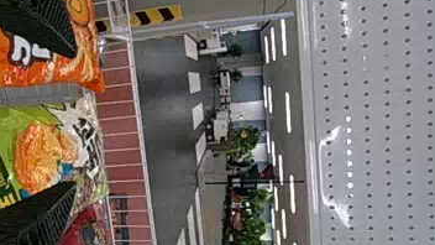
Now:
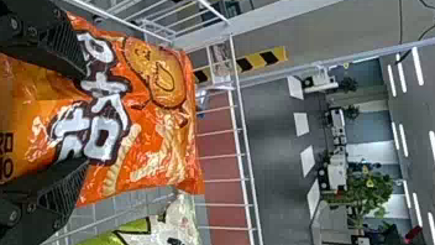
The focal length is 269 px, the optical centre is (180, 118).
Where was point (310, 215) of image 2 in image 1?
[197, 162]
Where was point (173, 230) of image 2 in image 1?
[81, 114]
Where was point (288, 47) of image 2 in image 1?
[182, 6]
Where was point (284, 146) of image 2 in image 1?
[178, 102]
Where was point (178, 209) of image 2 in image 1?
[84, 104]
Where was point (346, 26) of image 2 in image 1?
out of view
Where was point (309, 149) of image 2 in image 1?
[199, 105]
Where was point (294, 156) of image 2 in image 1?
[186, 111]
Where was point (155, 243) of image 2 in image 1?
[69, 117]
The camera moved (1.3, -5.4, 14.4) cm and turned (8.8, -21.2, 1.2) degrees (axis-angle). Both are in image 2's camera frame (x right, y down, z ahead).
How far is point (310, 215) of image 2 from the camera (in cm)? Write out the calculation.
In image 1: (197, 162)
Lens distortion: small
Corrected for the turn = (197, 162) rotated by (-8.8, 21.2, -1.2) degrees = (309, 212)
Parallax in y = 212 - 215 = -3 px, too small to triangulate
Depth by eye ≈ 580.5 cm
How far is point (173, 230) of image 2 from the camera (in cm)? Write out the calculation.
In image 1: (81, 114)
Lens distortion: small
Corrected for the turn = (81, 114) rotated by (-8.8, 21.2, -1.2) degrees = (185, 156)
Parallax in y = 156 - 230 = -74 px
Pixels from centre = 156 - 118 = 38 px
Depth = (focal length * move down - pixels from centre * move ahead) / parallax = (269 * (-5.4) - 38 * 14.4) / (-74) = (-1452.6 - 547.2) / (-74) = -1999.8 / (-74) = 27.0 cm
